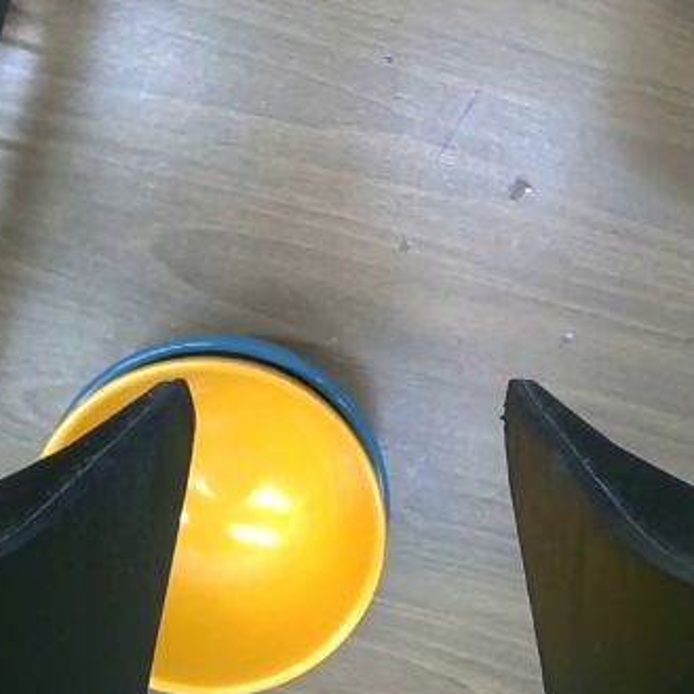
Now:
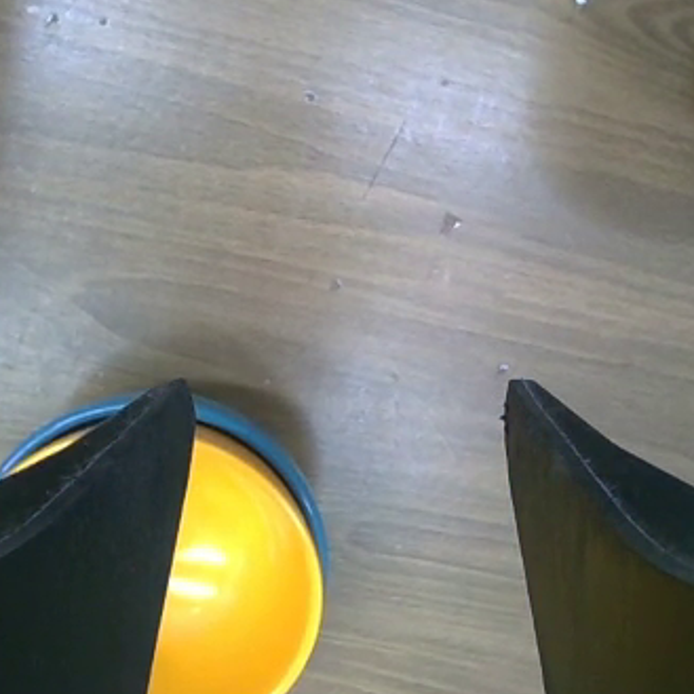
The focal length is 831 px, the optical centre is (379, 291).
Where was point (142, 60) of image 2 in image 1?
[229, 18]
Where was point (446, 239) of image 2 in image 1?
[515, 204]
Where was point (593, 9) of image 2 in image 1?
out of view
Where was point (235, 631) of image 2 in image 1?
[293, 581]
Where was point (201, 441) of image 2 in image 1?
[274, 376]
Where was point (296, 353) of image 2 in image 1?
[363, 312]
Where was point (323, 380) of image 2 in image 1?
[389, 341]
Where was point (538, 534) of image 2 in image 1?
on the gripper
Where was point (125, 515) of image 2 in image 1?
on the gripper
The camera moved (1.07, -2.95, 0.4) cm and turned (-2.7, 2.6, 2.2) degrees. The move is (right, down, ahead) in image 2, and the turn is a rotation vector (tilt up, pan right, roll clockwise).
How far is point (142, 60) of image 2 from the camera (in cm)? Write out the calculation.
Same point in image 1: (229, 18)
Lens distortion: small
Corrected for the turn = (229, 18) rotated by (2.7, -2.6, -2.2) degrees = (175, -22)
Disparity in y = -22 - 60 = -82 px
Pixels from centre = -22 - 291 = -313 px
Depth = (focal length * move down - pixels from centre * move ahead) / disparity = (831 * (-2.95) - (-313) * 0.4) / (-82) = (-2451.45 - (-125.2)) / (-82) = -2326.25 / (-82) = 28.4 cm
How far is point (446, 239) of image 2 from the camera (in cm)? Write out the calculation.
Same point in image 1: (515, 204)
Lens distortion: small
Corrected for the turn = (515, 204) rotated by (2.7, -2.6, -2.2) degrees = (473, 160)
Disparity in y = 160 - 239 = -79 px
Pixels from centre = 160 - 291 = -131 px
Depth = (focal length * move down - pixels from centre * move ahead) / disparity = (831 * (-2.95) - (-131) * 0.4) / (-79) = (-2451.45 - (-52.4)) / (-79) = -2399.05 / (-79) = 30.4 cm
